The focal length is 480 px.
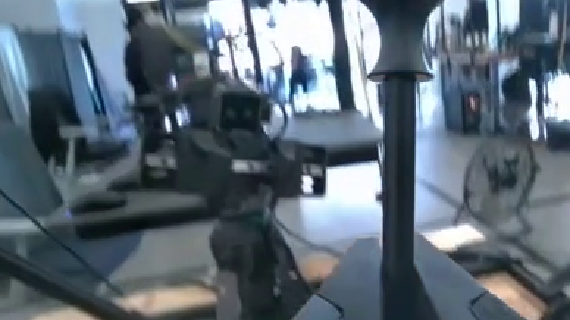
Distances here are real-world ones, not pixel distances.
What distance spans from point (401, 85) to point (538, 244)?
274.3 cm

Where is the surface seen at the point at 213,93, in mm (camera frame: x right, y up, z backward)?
(-71, 68, -499)

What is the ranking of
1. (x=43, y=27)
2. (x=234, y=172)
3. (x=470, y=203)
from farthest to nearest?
1. (x=43, y=27)
2. (x=470, y=203)
3. (x=234, y=172)

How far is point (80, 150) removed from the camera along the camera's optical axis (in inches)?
146.37

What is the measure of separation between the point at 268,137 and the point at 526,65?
14.383ft

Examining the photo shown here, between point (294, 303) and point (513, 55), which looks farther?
point (513, 55)

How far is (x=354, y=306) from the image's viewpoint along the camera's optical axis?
6.8 cm

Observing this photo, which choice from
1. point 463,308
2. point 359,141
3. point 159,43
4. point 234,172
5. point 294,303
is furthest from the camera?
point 159,43

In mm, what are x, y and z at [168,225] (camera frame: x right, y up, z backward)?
(-245, -140, -1045)

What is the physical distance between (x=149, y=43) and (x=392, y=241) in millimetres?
3897

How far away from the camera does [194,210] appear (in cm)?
104.3

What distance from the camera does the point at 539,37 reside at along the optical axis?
13.335 ft

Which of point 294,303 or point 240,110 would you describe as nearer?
point 240,110

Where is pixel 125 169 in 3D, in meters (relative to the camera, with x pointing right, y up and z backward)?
(-0.417, -0.027, -1.315)

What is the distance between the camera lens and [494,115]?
4.42 m

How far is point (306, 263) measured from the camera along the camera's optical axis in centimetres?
79.2

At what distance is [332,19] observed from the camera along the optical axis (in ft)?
4.92

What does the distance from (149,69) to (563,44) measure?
11.452 feet

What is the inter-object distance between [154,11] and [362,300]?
4.86 m

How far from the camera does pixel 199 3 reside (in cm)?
445.7

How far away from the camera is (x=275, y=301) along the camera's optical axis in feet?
2.14

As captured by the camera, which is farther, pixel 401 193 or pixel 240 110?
pixel 240 110

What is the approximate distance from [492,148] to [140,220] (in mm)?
2259
